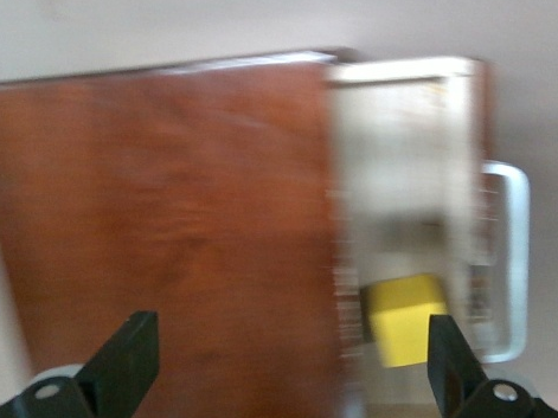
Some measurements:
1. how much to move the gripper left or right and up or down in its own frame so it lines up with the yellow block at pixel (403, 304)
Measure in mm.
71 mm to the right / 72 mm down.
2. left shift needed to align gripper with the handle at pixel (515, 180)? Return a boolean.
False
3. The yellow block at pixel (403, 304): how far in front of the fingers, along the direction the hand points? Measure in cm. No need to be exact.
18 cm.
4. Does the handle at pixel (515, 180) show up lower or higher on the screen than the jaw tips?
Higher.
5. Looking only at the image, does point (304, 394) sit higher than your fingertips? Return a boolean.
False.
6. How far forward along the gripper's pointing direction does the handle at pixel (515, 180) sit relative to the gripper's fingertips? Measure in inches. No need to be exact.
7 in.
